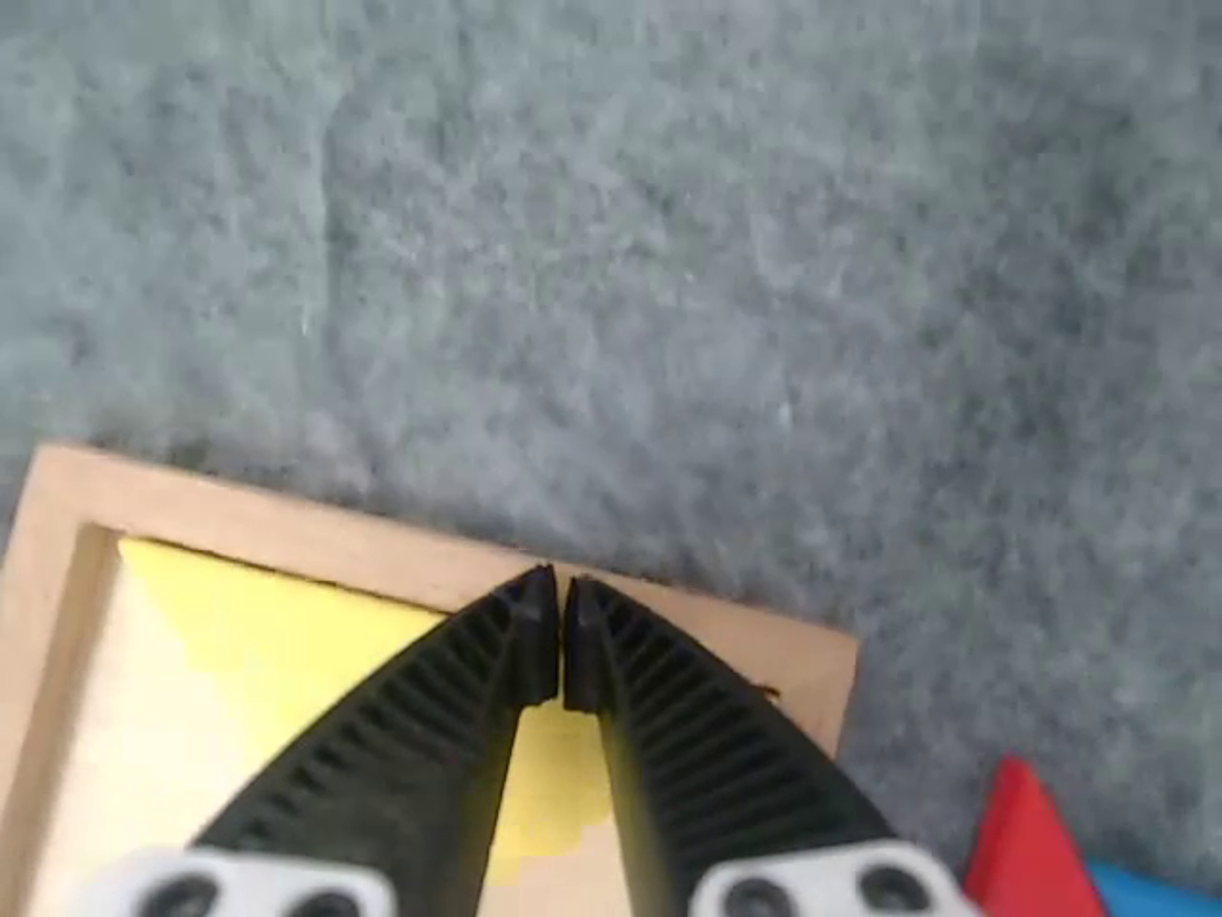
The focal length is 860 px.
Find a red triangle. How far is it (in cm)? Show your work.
Pixel: (1024, 874)
Endpoints: (965, 881), (1066, 831)
Apparent span = sqrt((1066 - 965)**2 + (881 - 831)**2) = 113 px
Actual span ~ 1.7 cm
Depth = focal length * actual span / apparent span = 860 * 1.7 / 113 = 12.9 cm
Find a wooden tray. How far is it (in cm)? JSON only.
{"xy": [83, 673], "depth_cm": 13.2}
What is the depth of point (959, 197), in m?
0.13
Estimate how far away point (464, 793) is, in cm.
8.3
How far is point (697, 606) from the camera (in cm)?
12.6
